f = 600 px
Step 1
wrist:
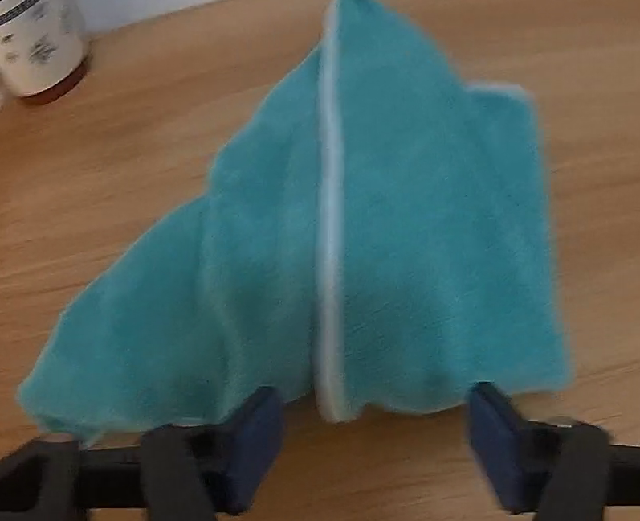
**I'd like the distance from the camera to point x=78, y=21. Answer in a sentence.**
It's roughly 40.5 centimetres from the lens.

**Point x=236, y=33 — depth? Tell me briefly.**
40.9 centimetres, roughly.

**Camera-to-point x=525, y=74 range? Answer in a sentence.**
Its depth is about 33.3 centimetres.

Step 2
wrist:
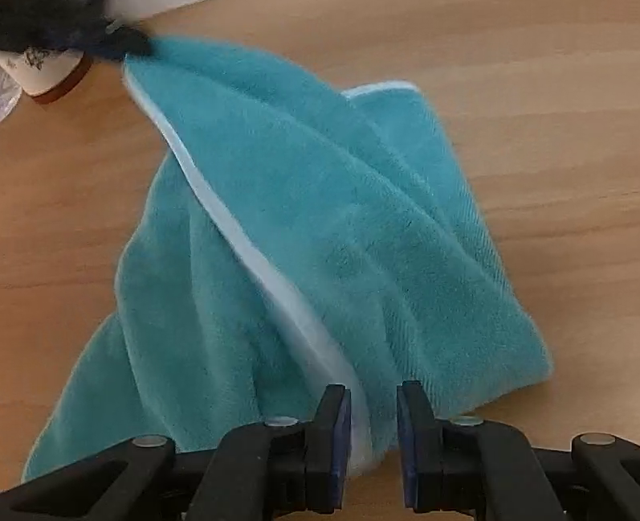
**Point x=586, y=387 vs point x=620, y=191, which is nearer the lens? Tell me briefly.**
point x=586, y=387

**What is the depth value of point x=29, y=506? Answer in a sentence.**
I'd estimate 7.3 centimetres.

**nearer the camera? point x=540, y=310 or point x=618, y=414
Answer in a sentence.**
Pretty sure it's point x=618, y=414.

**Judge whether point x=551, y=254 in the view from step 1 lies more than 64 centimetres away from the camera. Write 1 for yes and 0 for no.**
0

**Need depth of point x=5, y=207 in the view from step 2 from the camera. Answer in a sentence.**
It's about 38.9 centimetres away.

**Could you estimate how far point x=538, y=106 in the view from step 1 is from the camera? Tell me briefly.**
About 31.7 centimetres from the camera.

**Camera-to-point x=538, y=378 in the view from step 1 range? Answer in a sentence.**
The camera is 21.1 centimetres from point x=538, y=378 in the view from step 1.

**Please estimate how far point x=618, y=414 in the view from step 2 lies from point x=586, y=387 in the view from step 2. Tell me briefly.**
roughly 1.6 centimetres

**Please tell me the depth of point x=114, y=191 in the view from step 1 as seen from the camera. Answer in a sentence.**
I'd estimate 34.7 centimetres.

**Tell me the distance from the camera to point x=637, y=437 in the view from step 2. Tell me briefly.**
Roughly 18.4 centimetres from the viewpoint.

